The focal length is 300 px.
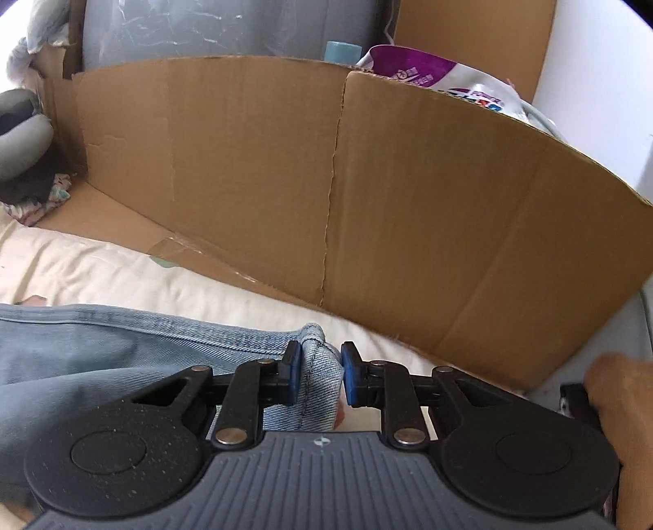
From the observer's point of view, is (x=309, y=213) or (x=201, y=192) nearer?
(x=309, y=213)

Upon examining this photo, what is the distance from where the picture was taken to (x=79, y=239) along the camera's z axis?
0.28 metres

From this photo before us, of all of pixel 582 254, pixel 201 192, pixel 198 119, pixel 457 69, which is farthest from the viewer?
pixel 201 192

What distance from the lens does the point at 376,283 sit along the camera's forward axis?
0.23 meters

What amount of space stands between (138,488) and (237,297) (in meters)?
0.24

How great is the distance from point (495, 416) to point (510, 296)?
150 millimetres

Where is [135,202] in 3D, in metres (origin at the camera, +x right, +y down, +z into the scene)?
(-0.274, -0.108, 0.365)

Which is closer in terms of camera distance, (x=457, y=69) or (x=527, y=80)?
(x=457, y=69)

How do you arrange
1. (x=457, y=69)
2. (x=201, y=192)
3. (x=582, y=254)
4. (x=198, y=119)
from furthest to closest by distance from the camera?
(x=201, y=192), (x=198, y=119), (x=457, y=69), (x=582, y=254)

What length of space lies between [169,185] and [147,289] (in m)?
0.13

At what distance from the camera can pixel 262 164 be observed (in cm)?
22.8

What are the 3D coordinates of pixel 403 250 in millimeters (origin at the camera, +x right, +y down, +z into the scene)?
(54, -18, 206)

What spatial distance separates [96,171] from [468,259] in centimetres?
56.1

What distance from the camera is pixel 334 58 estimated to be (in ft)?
0.83

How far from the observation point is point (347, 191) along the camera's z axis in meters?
0.20

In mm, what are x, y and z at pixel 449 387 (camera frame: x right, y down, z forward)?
(36, 32, 78)

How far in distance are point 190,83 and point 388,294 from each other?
25.9 centimetres

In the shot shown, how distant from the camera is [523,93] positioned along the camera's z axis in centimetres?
33.0

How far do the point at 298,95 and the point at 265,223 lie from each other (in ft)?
0.38

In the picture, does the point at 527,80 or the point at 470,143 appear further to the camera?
the point at 527,80

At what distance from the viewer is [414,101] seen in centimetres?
14.0

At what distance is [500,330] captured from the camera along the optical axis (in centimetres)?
19.8

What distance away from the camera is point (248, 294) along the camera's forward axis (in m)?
0.28
